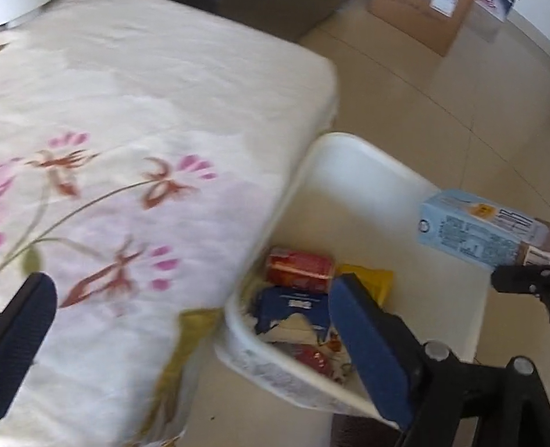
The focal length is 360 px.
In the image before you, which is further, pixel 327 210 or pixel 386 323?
pixel 327 210

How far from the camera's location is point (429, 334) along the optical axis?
1.144 feet

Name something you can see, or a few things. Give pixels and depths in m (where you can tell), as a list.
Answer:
- dark-blue torn packet [288,310]: 0.448 m
- yellow wrapper [369,281]
- red drink can [299,270]: 0.459 m
- floral cream tablecloth [90,106]: 0.222 m

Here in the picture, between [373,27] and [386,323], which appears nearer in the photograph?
[386,323]

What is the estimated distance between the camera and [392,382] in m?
0.078

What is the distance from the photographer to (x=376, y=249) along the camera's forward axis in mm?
431

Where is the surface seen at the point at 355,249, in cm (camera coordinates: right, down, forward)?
(10.5, 3.5, 45.4)

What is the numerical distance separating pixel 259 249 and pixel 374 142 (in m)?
0.589

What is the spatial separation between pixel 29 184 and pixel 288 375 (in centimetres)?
21.2

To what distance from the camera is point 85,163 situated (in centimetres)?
19.8

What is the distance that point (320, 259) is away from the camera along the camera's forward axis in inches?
18.53

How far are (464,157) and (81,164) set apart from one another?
87.7 cm

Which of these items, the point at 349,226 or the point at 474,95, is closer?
the point at 349,226

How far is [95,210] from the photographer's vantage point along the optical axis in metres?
0.186

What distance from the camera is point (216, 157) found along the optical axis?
22.6 centimetres

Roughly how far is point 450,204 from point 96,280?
0.249 m

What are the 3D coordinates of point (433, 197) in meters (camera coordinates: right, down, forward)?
(0.131, -0.017, 0.272)

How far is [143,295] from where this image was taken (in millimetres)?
171
